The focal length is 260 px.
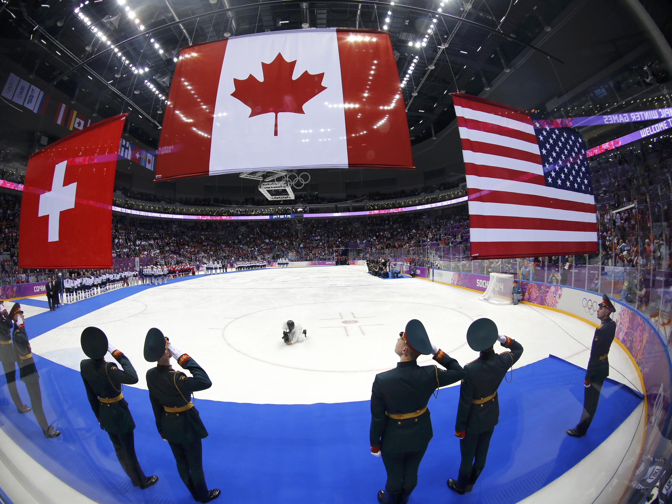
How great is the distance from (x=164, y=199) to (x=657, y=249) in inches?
1837

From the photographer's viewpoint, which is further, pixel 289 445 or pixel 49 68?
pixel 49 68

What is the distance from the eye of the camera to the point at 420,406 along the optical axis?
188cm

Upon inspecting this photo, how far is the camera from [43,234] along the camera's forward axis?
2.42m

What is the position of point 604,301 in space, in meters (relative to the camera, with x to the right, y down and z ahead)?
(3.08, 0.57, 3.08)

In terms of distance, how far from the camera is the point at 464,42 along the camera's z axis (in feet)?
40.5

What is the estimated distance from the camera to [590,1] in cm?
242

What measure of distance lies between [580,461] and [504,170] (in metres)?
2.82

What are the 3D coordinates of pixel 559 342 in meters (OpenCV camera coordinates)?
(4.90, 2.00, 5.85)

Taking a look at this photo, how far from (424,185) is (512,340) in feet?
134

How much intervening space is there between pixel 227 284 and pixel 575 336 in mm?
18141

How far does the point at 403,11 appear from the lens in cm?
1016

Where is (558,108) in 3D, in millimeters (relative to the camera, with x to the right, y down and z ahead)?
(2453, -1588, 2940)

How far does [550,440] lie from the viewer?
279 cm

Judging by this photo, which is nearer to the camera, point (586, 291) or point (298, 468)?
point (298, 468)

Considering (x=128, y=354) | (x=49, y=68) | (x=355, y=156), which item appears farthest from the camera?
(x=128, y=354)

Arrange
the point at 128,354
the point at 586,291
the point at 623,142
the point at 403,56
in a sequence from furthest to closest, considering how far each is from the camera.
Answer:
the point at 403,56 > the point at 586,291 > the point at 128,354 > the point at 623,142

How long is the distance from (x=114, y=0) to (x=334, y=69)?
3.70 metres

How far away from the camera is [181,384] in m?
1.96

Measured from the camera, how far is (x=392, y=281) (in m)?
19.1

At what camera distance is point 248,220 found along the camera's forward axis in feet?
158

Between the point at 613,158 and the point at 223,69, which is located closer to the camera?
the point at 223,69

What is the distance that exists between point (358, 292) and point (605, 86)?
1206cm
